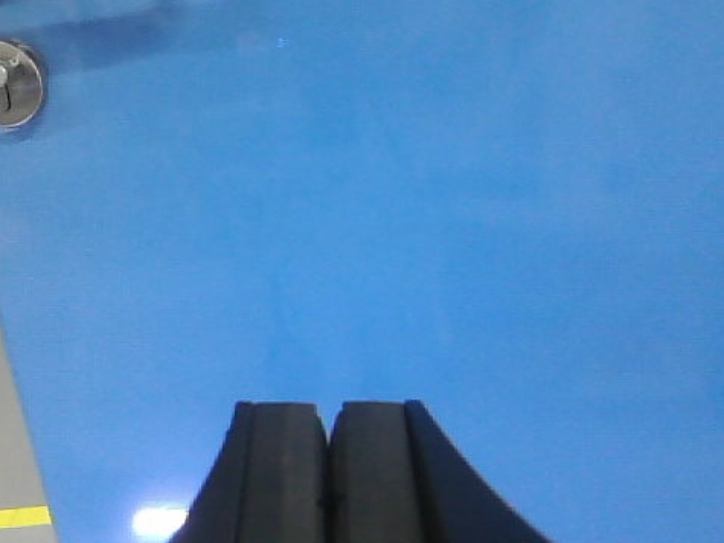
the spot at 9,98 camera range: 44.7 centimeters
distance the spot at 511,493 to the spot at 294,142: 32.5 centimeters
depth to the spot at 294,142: 47.5 centimeters
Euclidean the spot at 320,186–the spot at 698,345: 29.9 centimeters
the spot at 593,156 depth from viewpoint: 49.5 centimeters
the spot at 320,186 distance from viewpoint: 48.9 centimeters
